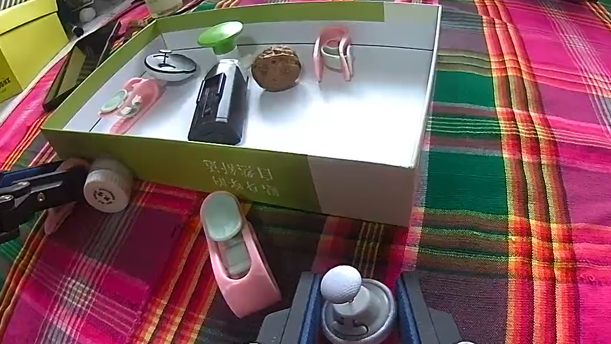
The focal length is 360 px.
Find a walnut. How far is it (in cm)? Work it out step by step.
Pixel: (275, 68)
Opposite edges: (252, 77), (300, 61)
Apparent span = sqrt((300 - 252)**2 + (77 - 61)**2) = 51 px
True span ~ 3.0 cm
Distance from the camera = focal length * true span / apparent span = 360 * 3.0 / 51 = 21.2 cm
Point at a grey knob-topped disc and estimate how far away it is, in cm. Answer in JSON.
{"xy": [354, 313], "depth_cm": 10.4}
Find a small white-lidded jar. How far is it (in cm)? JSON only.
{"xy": [107, 187], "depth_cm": 15.2}
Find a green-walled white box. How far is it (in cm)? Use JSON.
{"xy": [263, 167], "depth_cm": 13.6}
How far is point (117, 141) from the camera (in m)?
0.152
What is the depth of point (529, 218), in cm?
14.2
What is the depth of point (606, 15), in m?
0.288
